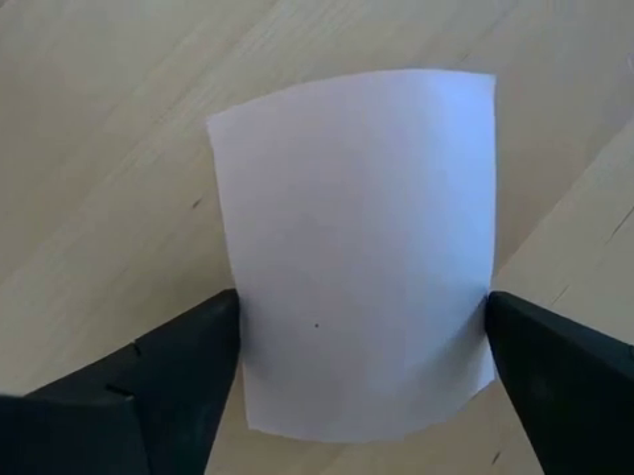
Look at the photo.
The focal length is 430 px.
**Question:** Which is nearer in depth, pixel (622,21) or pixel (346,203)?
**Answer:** pixel (346,203)

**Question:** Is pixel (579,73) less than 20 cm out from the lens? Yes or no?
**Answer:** yes

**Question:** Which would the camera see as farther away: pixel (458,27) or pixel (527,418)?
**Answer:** pixel (458,27)

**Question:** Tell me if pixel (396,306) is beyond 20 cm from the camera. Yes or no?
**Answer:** no

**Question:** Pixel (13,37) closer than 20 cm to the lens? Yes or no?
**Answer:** yes

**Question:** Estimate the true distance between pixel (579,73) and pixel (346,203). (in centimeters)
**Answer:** 7.7 cm

